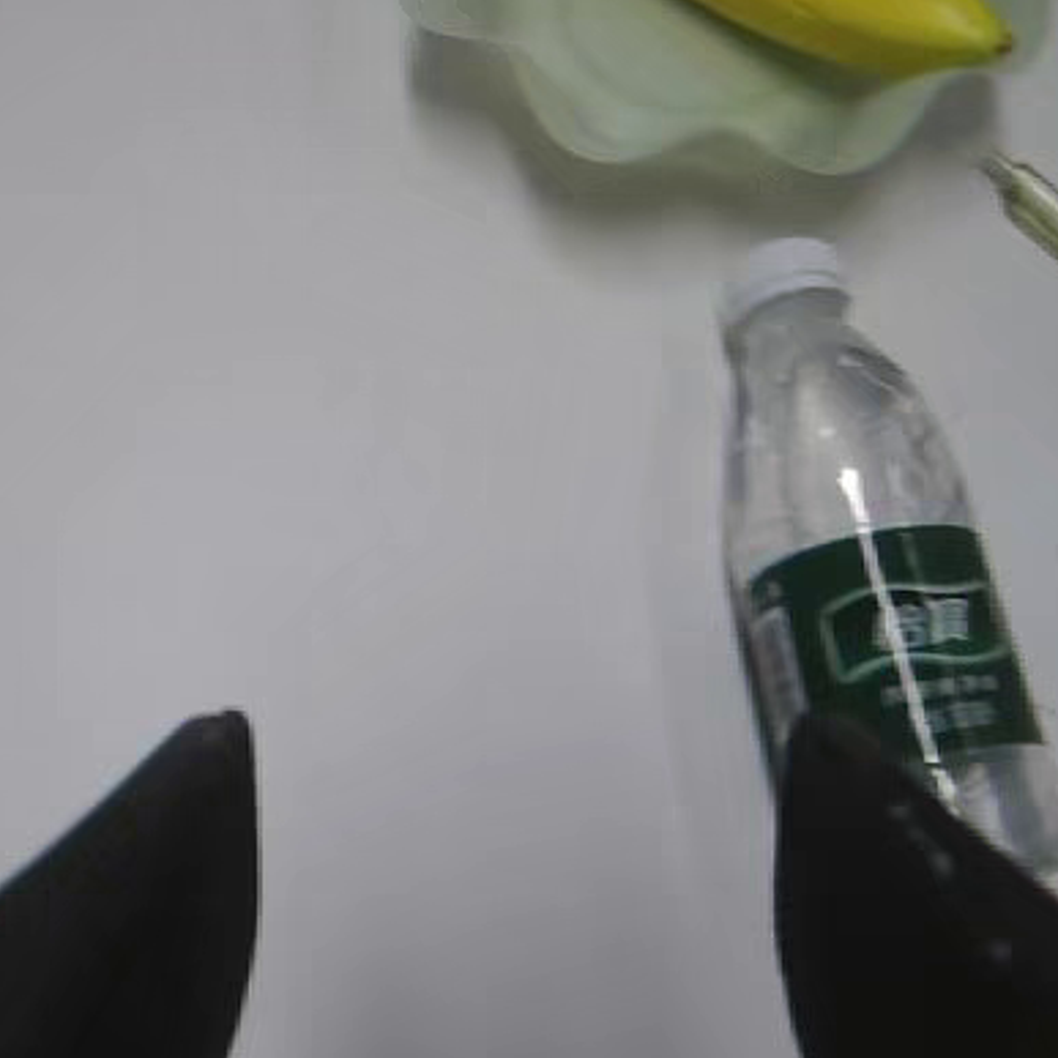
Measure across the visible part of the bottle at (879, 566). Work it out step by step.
Real size ~ 5.8 cm
Opposite edges: (739, 612), (973, 536)
Apparent size = sqrt((973 - 739)**2 + (612 - 536)**2) = 246 px
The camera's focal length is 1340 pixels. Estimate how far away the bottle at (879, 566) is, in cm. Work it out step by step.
Depth = focal length * real size / apparent size = 1340 * 5.8 / 246 = 31.6 cm
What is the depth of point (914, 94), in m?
0.392
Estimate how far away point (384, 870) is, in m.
0.321
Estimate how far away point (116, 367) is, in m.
0.378
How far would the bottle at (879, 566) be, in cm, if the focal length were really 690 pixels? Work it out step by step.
Depth = focal length * real size / apparent size = 690 * 5.8 / 246 = 16.3 cm
